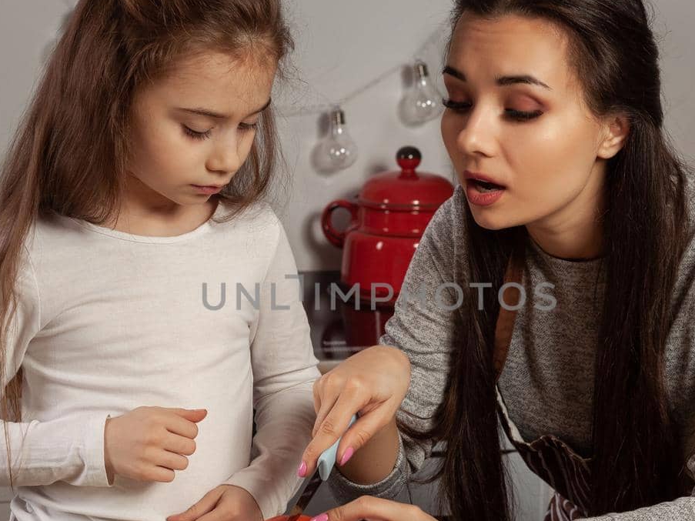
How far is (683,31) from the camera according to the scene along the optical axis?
2.64 metres

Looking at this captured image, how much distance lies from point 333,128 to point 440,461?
0.86m

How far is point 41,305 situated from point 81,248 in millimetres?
83

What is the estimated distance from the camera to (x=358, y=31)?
2548 mm

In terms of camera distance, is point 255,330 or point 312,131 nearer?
point 255,330

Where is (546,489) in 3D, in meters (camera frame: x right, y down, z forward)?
(0.38, 0.43, 2.22)

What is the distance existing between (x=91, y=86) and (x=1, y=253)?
21 centimetres

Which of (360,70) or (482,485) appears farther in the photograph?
(360,70)

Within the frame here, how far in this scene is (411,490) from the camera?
6.49 ft

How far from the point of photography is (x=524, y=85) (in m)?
1.29

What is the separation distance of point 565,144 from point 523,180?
0.06 metres

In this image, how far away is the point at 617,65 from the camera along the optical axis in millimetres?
1358

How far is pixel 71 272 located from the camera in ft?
4.47

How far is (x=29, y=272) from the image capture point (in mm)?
1335

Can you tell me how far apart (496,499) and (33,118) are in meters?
0.74

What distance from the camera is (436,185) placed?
2.32 m

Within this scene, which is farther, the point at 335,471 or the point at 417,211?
the point at 417,211

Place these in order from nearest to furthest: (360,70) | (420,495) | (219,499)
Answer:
(219,499), (420,495), (360,70)

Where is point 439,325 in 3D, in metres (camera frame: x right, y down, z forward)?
(0.12, 0.08, 1.50)

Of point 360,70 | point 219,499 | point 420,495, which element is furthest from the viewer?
point 360,70

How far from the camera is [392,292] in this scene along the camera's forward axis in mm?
2328

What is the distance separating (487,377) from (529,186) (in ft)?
0.97

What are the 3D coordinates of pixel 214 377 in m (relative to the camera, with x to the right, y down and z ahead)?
(-0.16, 0.14, 1.43)
